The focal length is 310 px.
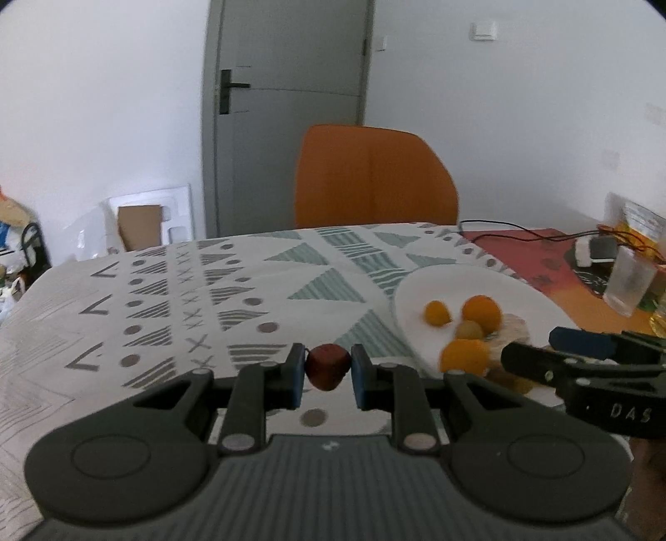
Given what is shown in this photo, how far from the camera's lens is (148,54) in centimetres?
99.2

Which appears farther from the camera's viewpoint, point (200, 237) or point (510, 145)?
point (200, 237)

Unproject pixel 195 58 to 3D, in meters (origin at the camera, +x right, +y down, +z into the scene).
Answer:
(-0.648, -1.056, 1.107)

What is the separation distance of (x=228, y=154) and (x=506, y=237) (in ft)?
4.417

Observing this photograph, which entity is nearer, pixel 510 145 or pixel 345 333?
pixel 345 333

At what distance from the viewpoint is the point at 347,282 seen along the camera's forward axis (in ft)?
1.152

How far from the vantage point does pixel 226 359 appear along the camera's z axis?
0.235 meters

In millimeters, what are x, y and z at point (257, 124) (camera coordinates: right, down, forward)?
(-374, -779, 1407)

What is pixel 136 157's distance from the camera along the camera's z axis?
123.2 centimetres

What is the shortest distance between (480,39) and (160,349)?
4.153 feet

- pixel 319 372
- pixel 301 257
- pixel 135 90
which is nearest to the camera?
pixel 319 372

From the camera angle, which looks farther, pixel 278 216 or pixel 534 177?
pixel 278 216

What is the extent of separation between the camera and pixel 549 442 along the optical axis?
4.9 centimetres

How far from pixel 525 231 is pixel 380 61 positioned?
1.281 m

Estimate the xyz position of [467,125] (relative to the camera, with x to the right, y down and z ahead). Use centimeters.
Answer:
(51.3, -57.1, 98.2)

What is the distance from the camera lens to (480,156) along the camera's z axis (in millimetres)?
964

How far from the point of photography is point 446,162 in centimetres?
112.9

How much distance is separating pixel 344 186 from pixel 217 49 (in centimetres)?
113.0

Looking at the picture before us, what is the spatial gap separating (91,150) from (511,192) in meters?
1.832

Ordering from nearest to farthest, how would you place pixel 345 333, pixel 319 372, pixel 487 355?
pixel 319 372 → pixel 487 355 → pixel 345 333

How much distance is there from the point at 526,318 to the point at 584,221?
645 mm

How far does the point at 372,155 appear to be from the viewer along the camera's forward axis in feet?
2.503

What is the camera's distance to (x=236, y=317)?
27.6 centimetres
